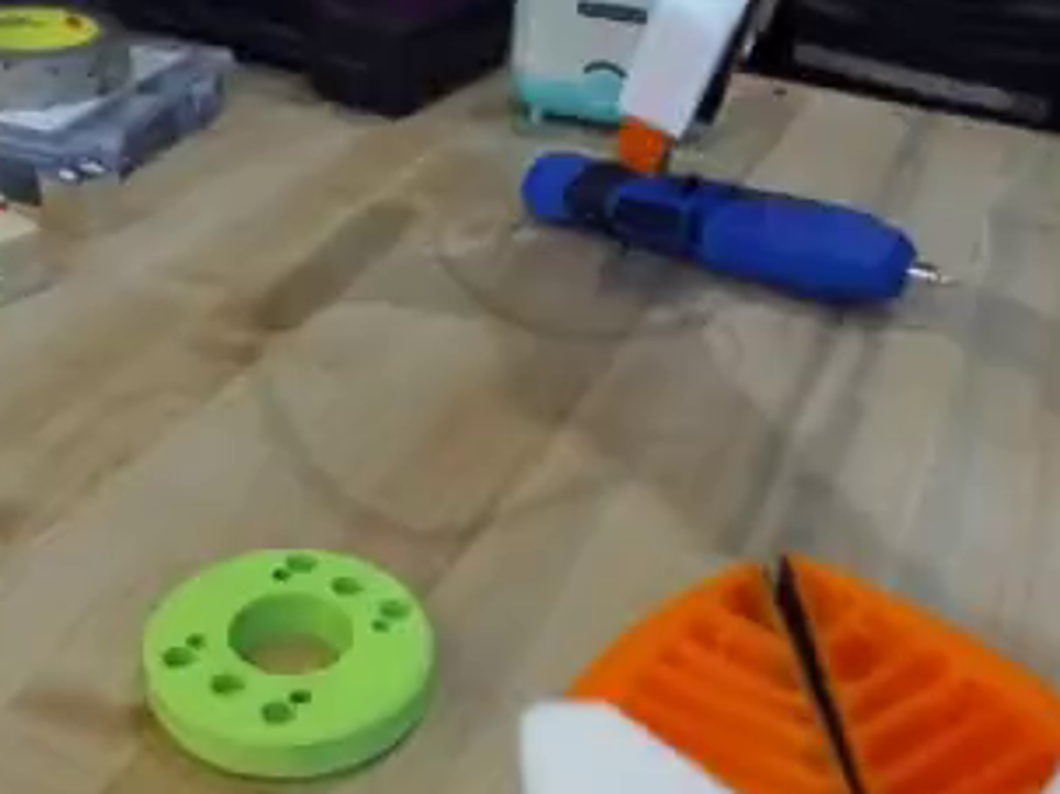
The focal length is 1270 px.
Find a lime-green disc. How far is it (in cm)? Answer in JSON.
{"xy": [288, 638], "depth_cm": 41.2}
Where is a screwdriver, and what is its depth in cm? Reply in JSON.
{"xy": [809, 250], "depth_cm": 62.2}
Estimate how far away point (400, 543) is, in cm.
46.2
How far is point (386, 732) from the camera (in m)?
0.38
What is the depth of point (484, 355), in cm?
57.7
